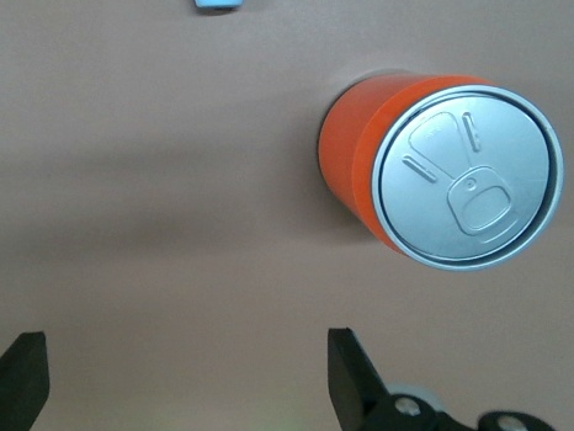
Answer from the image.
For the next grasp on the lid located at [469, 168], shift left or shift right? right
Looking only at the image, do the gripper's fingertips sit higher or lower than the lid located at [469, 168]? lower
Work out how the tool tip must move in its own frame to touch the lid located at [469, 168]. 22.9 cm right, then 2.7 cm up, then 24.8 cm forward
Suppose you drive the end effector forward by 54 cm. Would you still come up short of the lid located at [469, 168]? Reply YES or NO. NO
